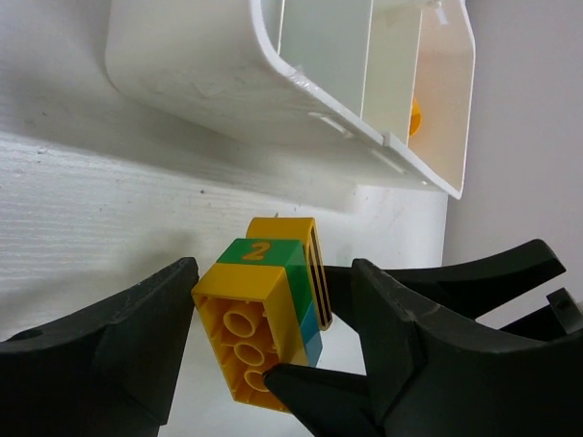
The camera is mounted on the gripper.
When the spot at column 142, row 332 and the spot at column 196, row 398 are compared by distance to the camera, the closer is the spot at column 142, row 332.
The estimated distance from the spot at column 125, row 264 to the spot at column 421, row 121 is 11.6 inches.
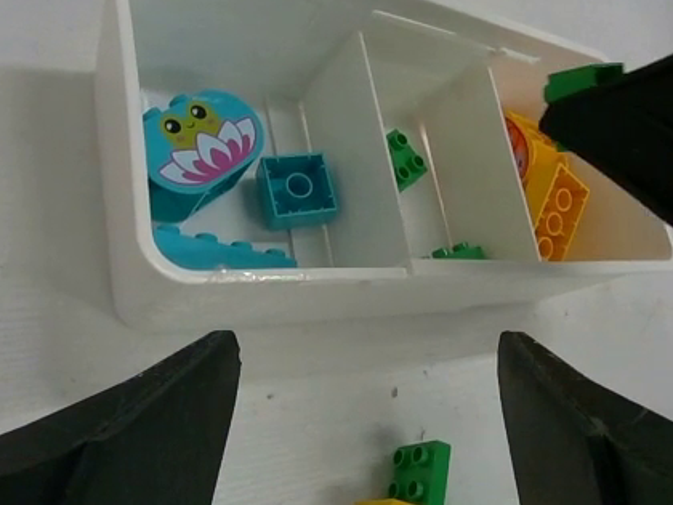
When the spot at column 278, row 204 and the spot at column 555, row 448 are compared by distance to the camera, the closer is the spot at column 555, row 448.
The estimated distance from the spot at column 569, row 334 to the spot at column 596, row 504 is 14.0 inches.
